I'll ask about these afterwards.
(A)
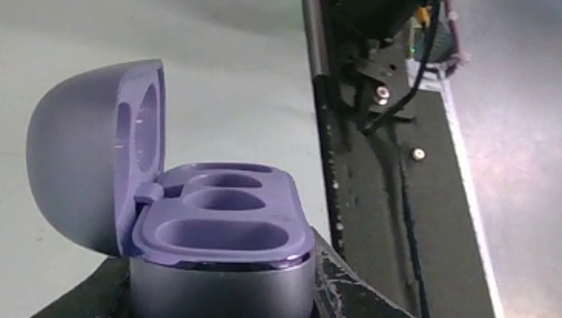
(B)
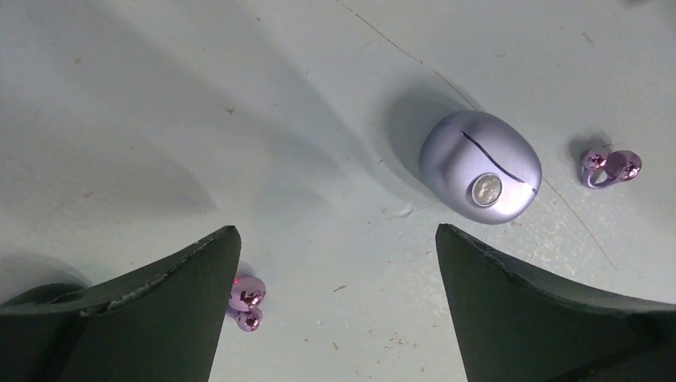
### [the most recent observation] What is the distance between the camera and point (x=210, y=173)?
Around 6.2 in.

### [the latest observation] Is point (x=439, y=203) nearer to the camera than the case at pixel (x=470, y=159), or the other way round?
The case at pixel (x=470, y=159).

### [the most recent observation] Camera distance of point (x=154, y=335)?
Around 3.3 in.

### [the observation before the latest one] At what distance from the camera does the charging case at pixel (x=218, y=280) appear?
Around 3.5 in.

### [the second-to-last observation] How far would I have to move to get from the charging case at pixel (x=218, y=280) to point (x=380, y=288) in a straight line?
Around 14.9 in.

